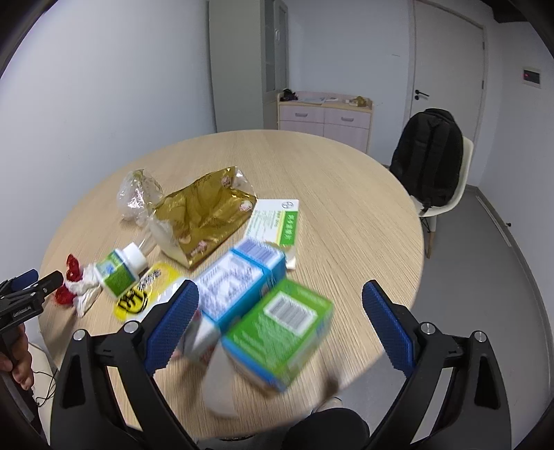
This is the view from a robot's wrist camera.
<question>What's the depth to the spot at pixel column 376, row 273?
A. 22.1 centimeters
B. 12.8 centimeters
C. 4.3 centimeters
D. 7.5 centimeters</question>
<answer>A. 22.1 centimeters</answer>
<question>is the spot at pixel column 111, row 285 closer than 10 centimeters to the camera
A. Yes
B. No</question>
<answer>B. No</answer>
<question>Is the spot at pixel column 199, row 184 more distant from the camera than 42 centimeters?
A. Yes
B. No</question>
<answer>B. No</answer>
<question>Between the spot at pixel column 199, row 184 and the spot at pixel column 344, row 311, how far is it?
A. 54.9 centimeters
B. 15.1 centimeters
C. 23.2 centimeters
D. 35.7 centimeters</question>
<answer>C. 23.2 centimeters</answer>
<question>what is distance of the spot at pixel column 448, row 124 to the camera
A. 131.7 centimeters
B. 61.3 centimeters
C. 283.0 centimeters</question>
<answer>B. 61.3 centimeters</answer>
